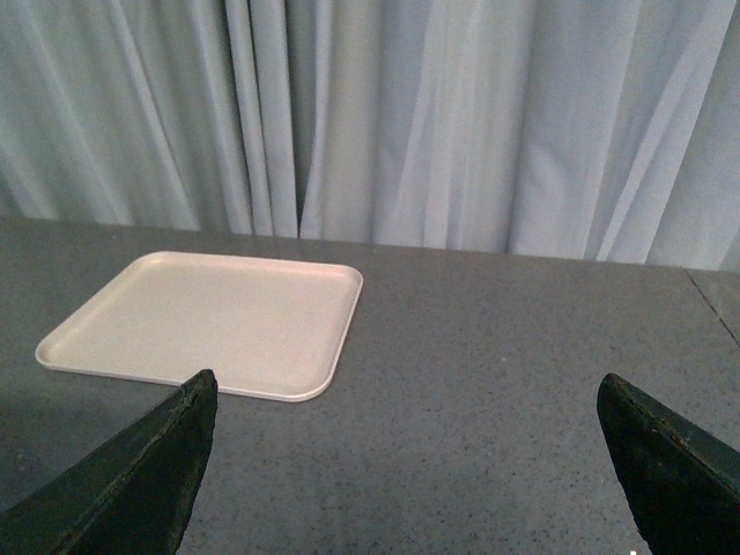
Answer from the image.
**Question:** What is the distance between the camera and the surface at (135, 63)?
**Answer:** 57.4cm

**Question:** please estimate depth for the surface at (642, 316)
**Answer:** 52.2cm

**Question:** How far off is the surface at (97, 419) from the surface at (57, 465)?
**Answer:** 4.8cm

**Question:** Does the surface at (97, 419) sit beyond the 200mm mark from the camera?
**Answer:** yes

